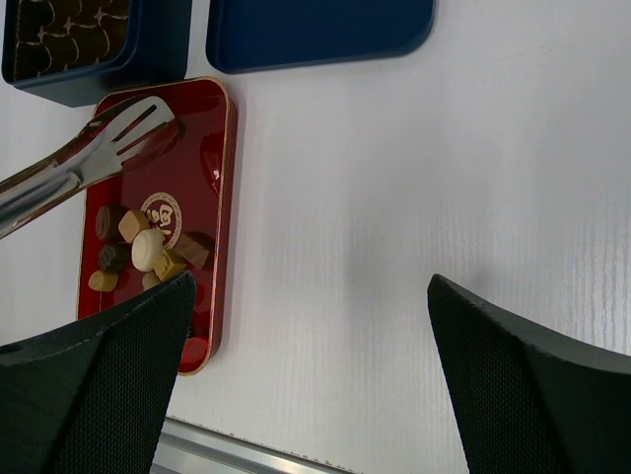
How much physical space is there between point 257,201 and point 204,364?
0.132 m

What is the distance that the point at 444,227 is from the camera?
241 millimetres

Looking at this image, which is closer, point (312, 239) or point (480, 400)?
point (480, 400)

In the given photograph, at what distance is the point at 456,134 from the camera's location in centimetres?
24.0

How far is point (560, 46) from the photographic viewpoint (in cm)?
21.7

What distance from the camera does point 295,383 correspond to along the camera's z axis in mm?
282

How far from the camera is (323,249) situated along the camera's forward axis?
0.277m

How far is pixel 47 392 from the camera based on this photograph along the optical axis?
69 millimetres

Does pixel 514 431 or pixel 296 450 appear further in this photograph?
pixel 296 450

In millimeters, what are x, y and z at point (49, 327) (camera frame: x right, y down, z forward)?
(-291, 99, 416)

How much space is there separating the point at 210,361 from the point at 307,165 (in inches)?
7.00

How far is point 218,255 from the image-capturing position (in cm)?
30.1

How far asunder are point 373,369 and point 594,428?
8.02 inches

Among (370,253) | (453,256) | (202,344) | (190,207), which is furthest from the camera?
(190,207)

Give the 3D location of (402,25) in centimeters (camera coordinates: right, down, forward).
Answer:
(5.7, -14.1, 25.5)

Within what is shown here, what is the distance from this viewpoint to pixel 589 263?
20.7 centimetres

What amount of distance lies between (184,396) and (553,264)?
296mm
